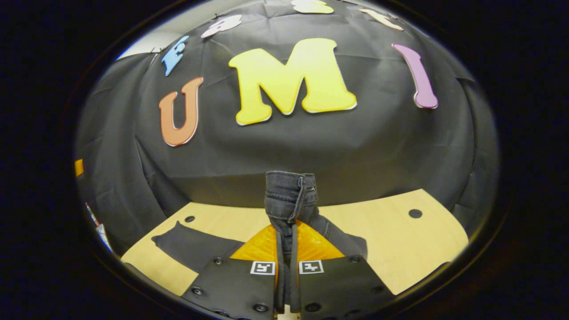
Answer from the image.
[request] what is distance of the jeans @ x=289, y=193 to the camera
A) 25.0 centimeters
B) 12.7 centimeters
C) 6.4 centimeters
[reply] B
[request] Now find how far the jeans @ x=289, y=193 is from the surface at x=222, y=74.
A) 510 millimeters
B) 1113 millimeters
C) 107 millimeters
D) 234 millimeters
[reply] A
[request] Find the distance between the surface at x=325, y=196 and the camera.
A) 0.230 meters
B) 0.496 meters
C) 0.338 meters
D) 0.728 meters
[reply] B
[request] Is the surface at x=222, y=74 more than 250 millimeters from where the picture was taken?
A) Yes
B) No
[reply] A
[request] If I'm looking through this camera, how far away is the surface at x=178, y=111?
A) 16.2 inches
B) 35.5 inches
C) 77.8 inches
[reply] A
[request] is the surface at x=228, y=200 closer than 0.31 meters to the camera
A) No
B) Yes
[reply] A
